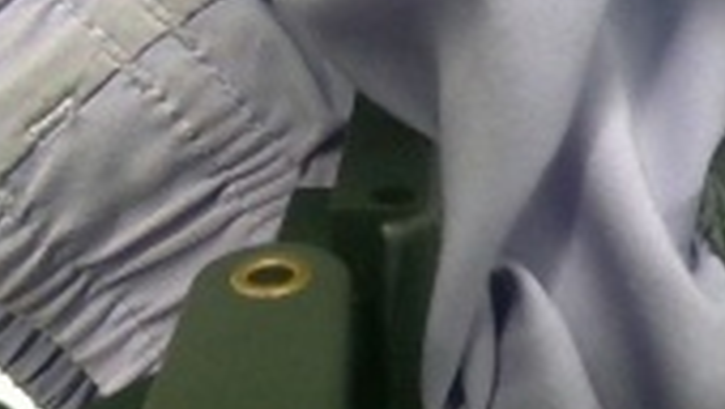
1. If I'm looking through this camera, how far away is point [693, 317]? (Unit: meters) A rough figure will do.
0.08 meters
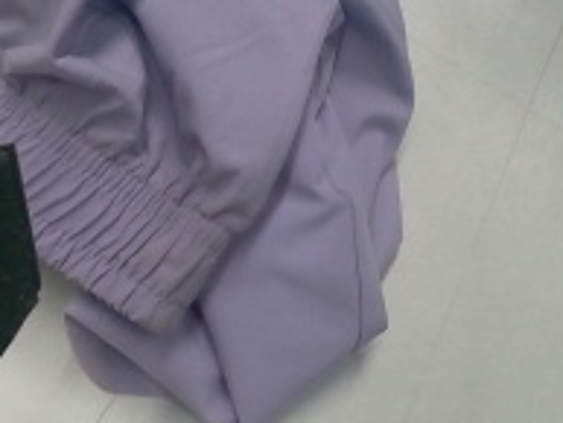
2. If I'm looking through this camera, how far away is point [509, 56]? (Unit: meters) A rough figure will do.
0.34 meters
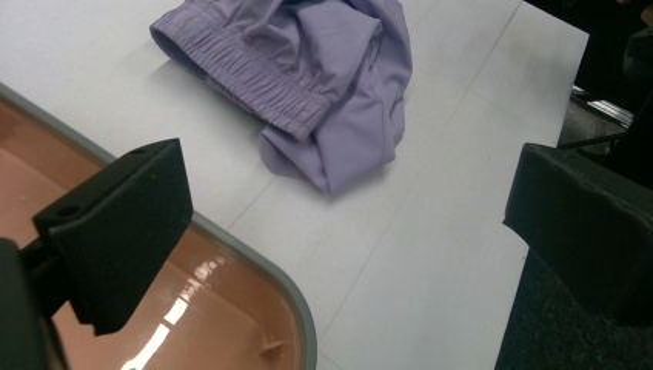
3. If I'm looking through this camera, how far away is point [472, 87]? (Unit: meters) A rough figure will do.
0.37 meters
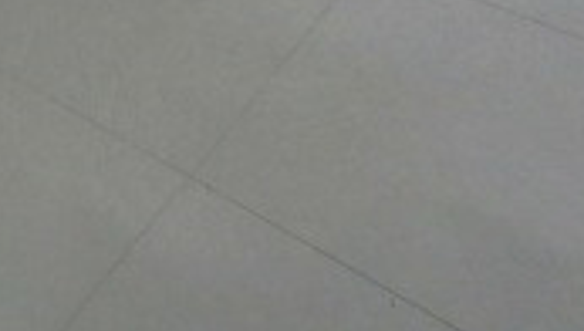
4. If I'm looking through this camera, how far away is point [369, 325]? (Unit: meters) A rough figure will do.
0.18 meters
